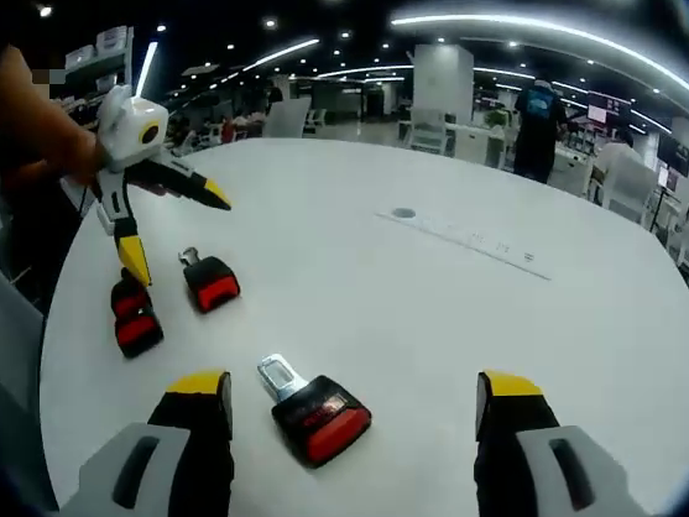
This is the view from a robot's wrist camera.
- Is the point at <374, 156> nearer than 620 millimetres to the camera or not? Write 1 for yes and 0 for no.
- 0
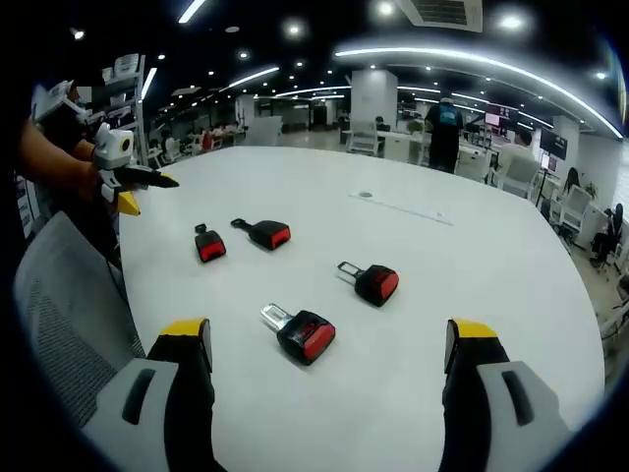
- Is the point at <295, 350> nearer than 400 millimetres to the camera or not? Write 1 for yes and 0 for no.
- 1
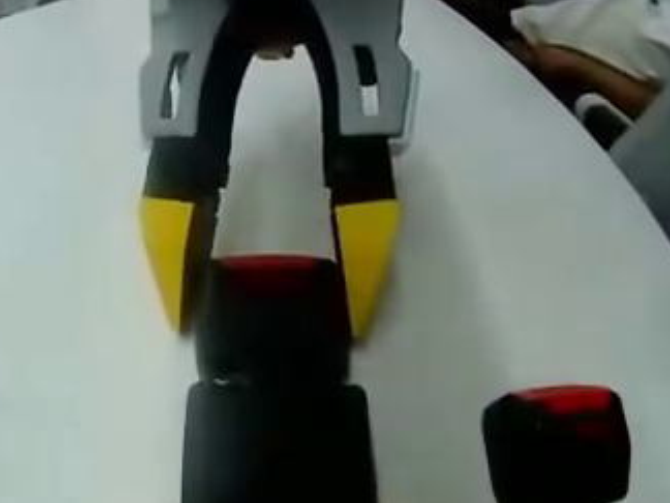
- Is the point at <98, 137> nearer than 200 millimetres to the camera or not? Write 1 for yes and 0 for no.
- 0
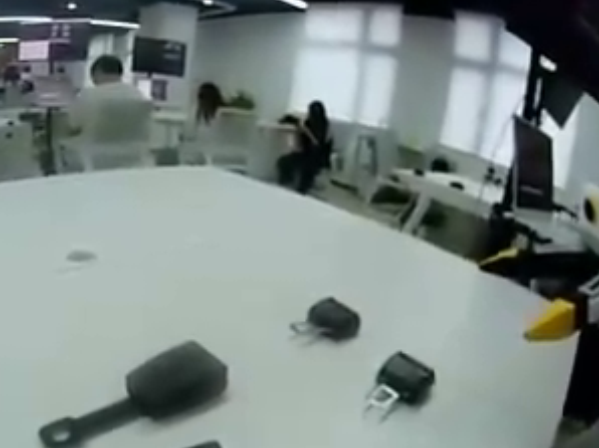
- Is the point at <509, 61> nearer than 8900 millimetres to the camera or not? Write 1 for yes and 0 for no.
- 1
